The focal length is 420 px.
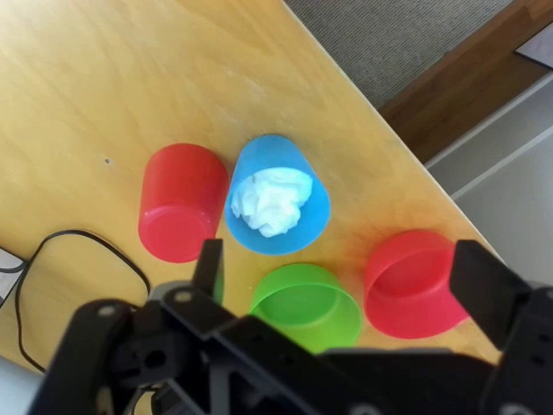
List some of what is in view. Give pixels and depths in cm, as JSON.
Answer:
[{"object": "crumpled white paper tissue", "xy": [272, 203], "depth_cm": 28.8}]

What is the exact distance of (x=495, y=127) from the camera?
1.183 m

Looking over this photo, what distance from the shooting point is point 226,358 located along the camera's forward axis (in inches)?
3.51

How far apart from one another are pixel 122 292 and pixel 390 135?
310 mm

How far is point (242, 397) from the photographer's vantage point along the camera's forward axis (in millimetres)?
101

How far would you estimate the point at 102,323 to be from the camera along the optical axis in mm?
99

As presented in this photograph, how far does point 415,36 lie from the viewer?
3.589 ft

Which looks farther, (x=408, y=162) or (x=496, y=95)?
(x=496, y=95)

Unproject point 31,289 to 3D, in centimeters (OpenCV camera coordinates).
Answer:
(-25.5, 8.5, 42.8)

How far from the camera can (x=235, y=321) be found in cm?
9.6

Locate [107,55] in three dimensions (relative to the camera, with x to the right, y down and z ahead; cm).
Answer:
(-12.9, -11.6, 31.6)

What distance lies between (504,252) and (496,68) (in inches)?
20.62

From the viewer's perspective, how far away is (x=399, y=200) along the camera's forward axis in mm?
412

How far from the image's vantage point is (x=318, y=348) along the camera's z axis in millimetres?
471

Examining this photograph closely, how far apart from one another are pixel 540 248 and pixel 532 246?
1.6cm

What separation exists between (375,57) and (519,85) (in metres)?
0.417

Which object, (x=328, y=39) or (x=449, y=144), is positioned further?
(x=449, y=144)

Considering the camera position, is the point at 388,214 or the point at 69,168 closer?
the point at 69,168
